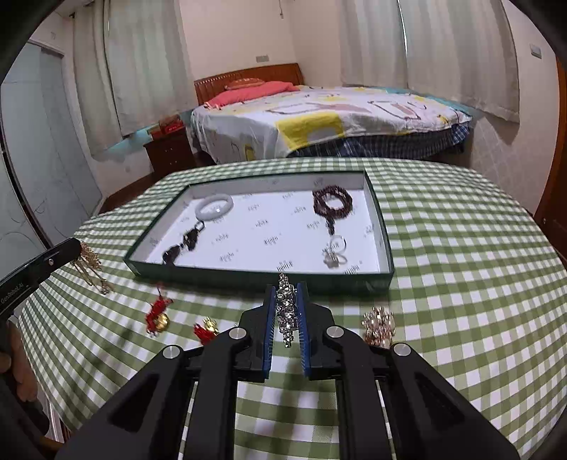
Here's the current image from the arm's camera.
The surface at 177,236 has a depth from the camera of 31.4 cm.
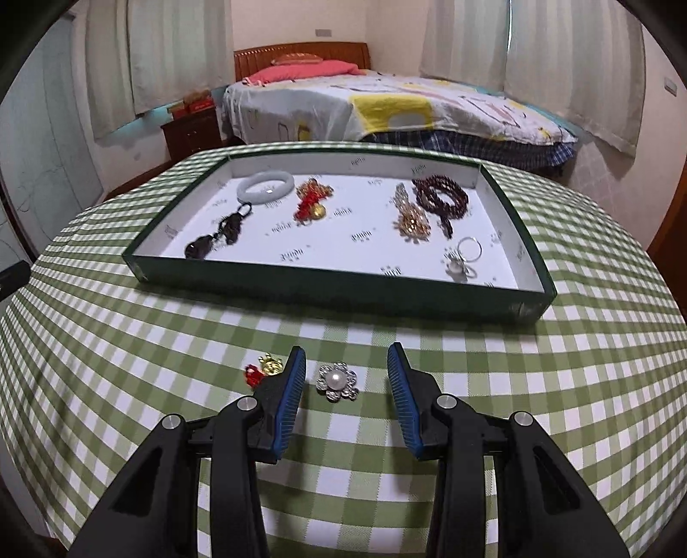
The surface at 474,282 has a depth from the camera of 17.8 cm.
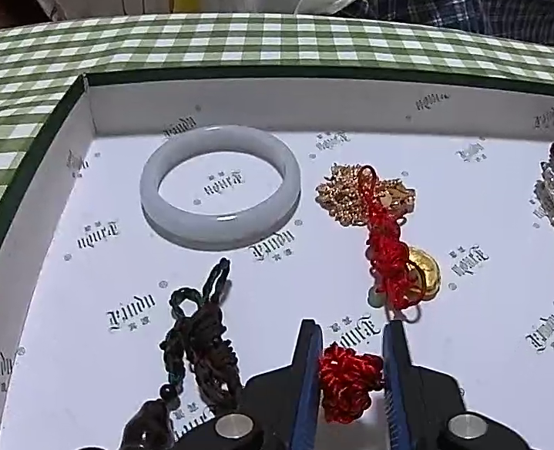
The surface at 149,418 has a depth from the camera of 12.2 cm.
